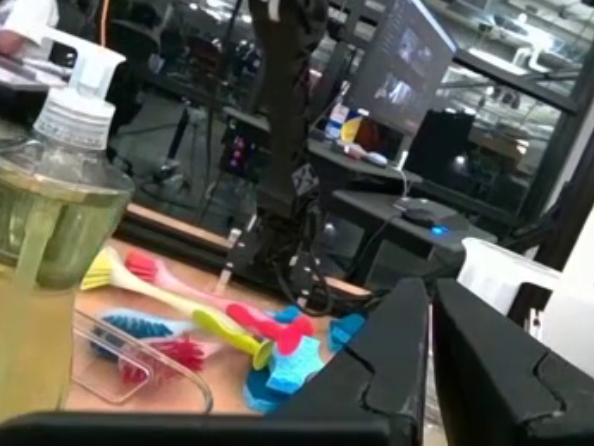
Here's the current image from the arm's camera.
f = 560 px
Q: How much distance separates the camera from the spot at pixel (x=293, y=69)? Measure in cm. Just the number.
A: 62.3
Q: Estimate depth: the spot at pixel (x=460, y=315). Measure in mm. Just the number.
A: 88
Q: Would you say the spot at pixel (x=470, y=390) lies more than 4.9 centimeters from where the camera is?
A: Yep.
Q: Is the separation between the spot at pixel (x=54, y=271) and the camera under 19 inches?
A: Yep.
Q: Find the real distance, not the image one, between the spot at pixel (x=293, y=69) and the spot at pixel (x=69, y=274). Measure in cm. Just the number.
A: 43.3
